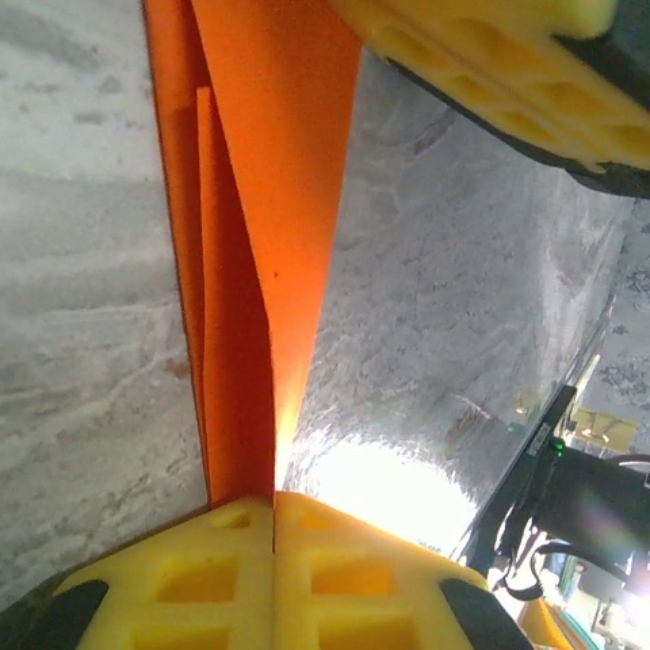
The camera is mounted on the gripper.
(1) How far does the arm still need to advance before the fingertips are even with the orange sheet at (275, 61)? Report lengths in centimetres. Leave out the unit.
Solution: 1.0
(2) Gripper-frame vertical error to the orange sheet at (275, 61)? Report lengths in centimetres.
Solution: 7.3 up
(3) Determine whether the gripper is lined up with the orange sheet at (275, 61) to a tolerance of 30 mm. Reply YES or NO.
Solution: NO.
